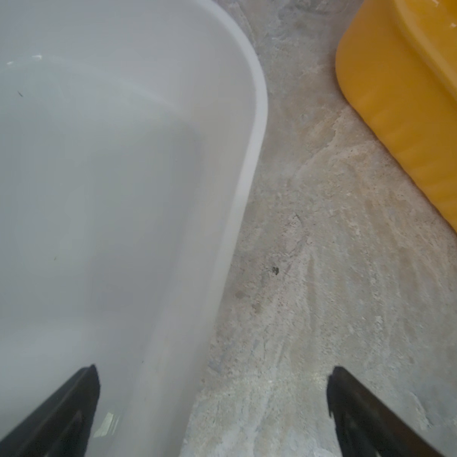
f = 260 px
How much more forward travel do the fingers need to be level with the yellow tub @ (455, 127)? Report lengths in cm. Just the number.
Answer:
9.6
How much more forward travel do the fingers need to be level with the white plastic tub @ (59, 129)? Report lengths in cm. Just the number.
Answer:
10.7
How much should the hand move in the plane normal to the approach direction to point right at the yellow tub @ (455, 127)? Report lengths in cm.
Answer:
right 14.4, up 7.3
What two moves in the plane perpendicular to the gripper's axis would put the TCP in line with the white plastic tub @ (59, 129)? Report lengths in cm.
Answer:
left 9.2, up 7.1
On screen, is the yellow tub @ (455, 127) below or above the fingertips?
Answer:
above
